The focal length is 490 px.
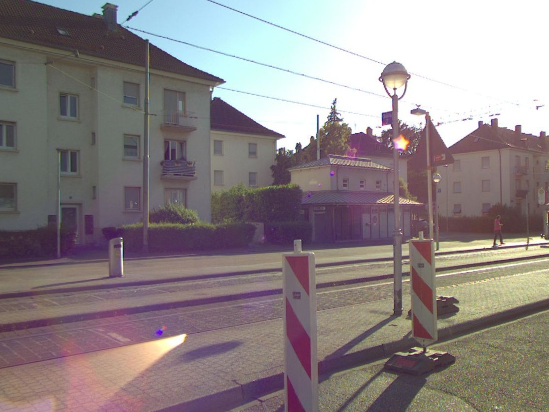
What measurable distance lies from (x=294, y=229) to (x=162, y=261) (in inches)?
494

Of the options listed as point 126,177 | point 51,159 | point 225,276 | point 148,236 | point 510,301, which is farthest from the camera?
point 126,177

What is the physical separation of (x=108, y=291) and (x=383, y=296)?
6.15 m

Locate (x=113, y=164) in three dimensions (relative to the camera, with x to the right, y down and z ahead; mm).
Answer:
(-8913, -2238, 27293)

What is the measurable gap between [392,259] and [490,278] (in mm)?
6738

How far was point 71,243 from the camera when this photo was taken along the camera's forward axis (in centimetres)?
2200

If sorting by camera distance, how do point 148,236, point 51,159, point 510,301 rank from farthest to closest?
point 51,159 → point 148,236 → point 510,301

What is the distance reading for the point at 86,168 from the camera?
2690 cm

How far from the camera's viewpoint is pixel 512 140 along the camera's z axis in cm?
6197

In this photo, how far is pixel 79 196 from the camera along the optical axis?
2660 cm

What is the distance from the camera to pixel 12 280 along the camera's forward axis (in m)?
13.7

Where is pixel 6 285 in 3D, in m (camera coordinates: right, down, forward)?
(-6.33, 1.81, 11.62)

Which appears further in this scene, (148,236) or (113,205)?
(113,205)

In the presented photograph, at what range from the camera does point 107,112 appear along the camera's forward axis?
27.2 meters

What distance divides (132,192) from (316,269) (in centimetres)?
1591

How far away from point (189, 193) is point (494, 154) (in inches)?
1799

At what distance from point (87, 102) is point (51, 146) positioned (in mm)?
3112

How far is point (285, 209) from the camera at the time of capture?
1230 inches

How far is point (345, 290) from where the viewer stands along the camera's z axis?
35.0 ft

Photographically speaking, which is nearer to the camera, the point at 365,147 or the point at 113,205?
the point at 113,205

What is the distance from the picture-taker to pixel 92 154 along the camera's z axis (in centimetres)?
2697

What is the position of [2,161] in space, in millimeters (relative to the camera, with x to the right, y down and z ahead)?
(-13076, -2049, 23740)

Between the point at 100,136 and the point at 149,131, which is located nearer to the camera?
the point at 100,136
